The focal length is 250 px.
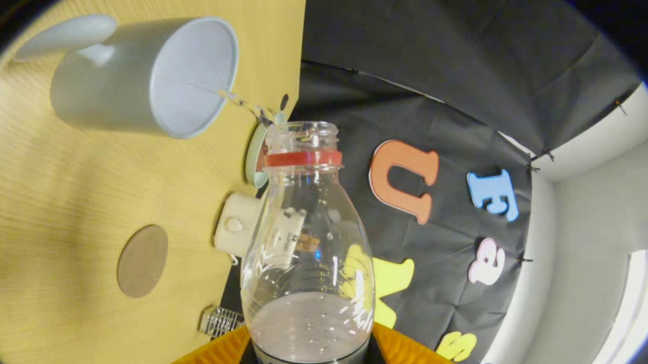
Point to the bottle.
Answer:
(307, 274)

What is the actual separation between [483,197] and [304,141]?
1271 mm

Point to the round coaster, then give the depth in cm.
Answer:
(143, 261), 24.3 cm

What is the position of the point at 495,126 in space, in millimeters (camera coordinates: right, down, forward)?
(918, -392, 1112)

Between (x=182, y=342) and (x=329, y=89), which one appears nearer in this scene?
(x=182, y=342)

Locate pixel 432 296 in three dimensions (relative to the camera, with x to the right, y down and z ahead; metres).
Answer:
(0.457, 0.519, 0.872)

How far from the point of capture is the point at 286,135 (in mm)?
96

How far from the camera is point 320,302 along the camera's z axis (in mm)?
83

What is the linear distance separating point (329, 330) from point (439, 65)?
3.770ft

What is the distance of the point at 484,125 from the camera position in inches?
45.01

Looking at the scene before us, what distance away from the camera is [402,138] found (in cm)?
100.1

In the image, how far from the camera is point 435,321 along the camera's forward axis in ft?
2.793

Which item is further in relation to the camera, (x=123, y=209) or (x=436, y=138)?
(x=436, y=138)

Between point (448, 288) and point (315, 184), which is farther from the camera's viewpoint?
point (448, 288)

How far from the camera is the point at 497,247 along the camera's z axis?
103.8 centimetres

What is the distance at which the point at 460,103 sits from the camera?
1.047 metres

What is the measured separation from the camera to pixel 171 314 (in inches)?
12.55

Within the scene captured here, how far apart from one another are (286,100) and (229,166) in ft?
1.283

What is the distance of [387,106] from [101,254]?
1.067 m
